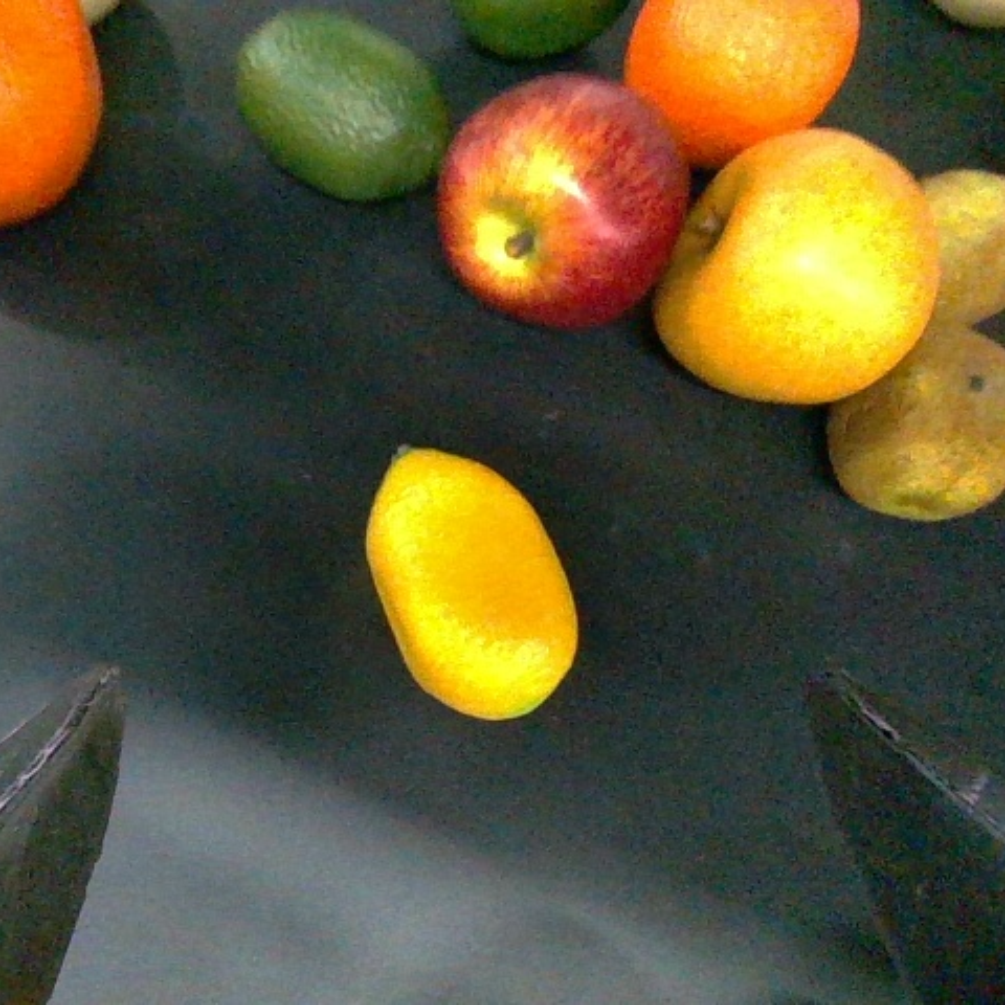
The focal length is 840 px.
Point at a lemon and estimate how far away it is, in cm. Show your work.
Position in the image: (472, 589)
Edge pixels: (412, 448), (525, 712)
Span in pixels = √((525 - 412)² + (712 - 448)²) = 287 px
Physical span ≈ 7.9 cm
Distance = focal length × physical span / span in pixels = 840 × 7.9 / 287 = 23.1 cm
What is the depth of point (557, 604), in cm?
21.9
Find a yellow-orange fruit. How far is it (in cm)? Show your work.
Position in the image: (798, 260)
Edge pixels: (690, 214), (922, 330)
Span in pixels = √((922 - 690)² + (330 - 214)²) = 259 px
Physical span ≈ 7.4 cm
Distance = focal length × physical span / span in pixels = 840 × 7.4 / 259 = 24.0 cm
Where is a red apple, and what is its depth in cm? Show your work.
Position in the image: (562, 199)
Edge pixels: (521, 320), (601, 79)
Span in pixels = √((601 - 521)² + (320 - 79)²) = 254 px
Physical span ≈ 7.4 cm
Distance = focal length × physical span / span in pixels = 840 × 7.4 / 254 = 24.5 cm
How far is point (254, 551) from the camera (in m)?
0.263
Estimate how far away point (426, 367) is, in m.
0.288
